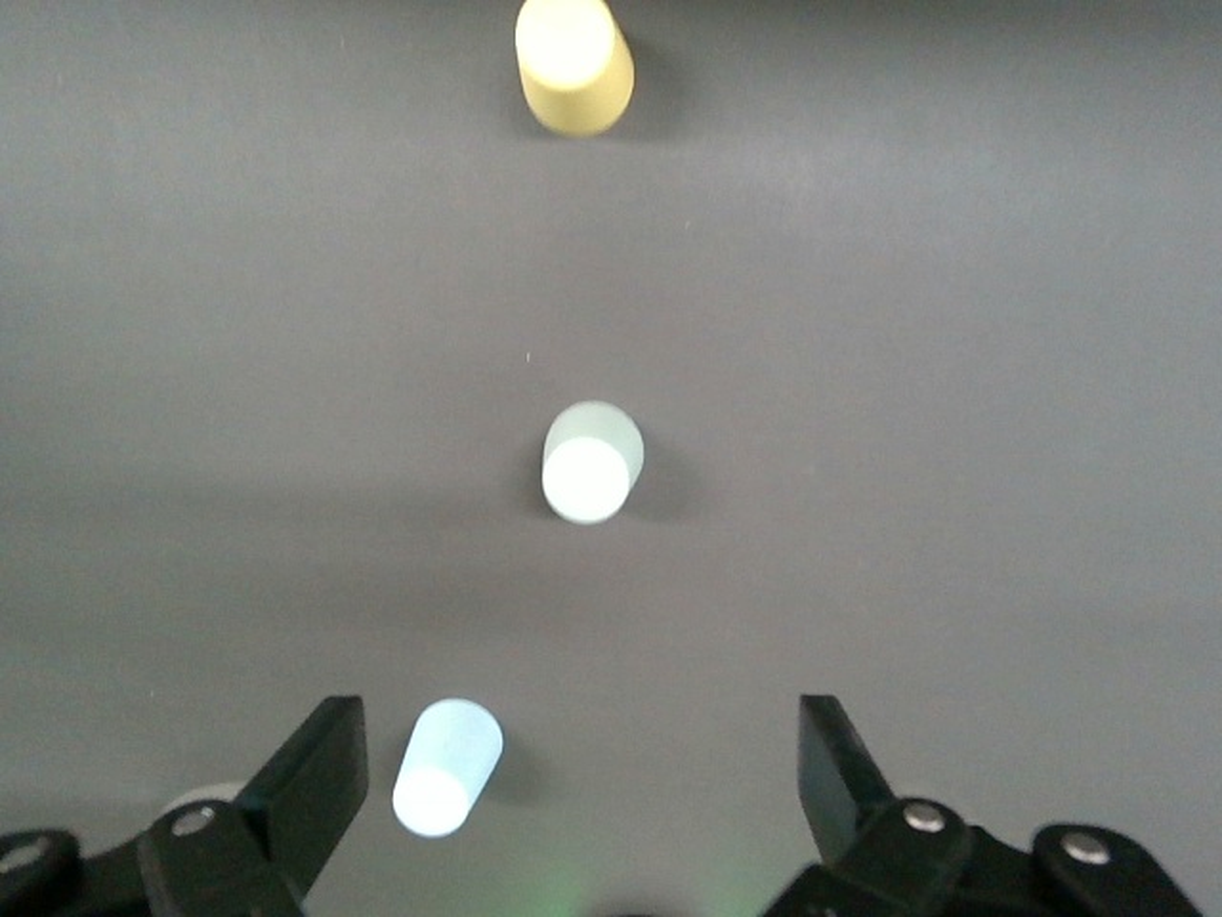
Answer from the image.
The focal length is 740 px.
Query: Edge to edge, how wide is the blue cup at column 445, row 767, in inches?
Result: 2.7in.
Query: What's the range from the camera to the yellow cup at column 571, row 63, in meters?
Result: 0.418m.
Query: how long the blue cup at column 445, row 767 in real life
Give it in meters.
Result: 0.108m.
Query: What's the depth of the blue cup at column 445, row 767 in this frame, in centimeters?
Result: 54.3cm.
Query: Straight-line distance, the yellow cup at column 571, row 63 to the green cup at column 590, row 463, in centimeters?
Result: 23.3cm.
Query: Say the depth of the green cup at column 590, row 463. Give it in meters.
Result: 0.466m.
